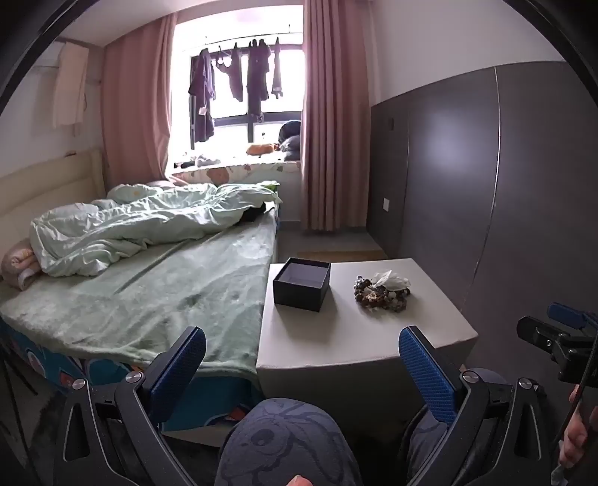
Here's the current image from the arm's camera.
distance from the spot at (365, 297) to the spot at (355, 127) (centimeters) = 167.6
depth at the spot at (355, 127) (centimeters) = 165.3
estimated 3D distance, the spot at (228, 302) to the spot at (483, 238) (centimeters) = 90.8
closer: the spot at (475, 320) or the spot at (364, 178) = spot at (475, 320)
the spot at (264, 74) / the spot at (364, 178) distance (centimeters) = 152.2
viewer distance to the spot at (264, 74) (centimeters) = 178.1
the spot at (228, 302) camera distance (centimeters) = 50.6
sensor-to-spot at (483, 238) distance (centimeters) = 68.2
